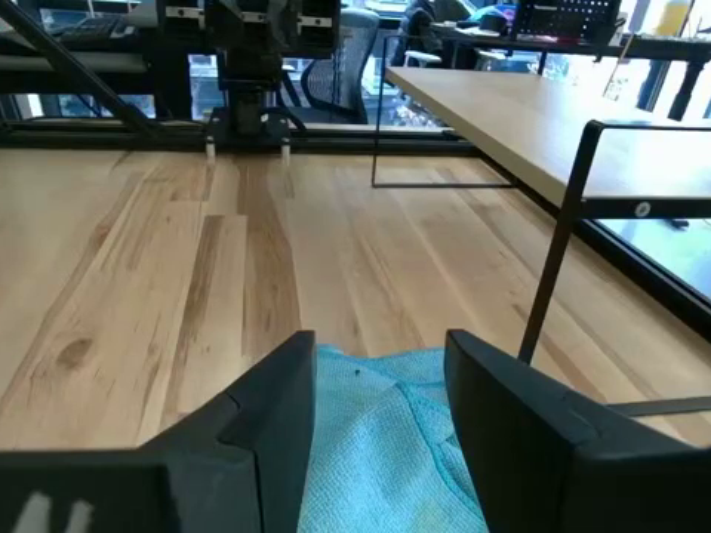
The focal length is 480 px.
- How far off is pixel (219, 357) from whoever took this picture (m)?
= 0.324
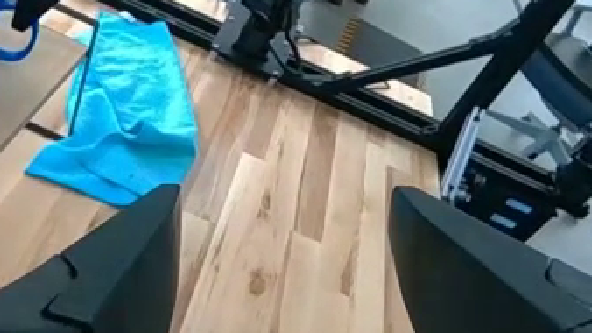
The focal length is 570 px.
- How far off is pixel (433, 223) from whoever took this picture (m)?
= 0.089
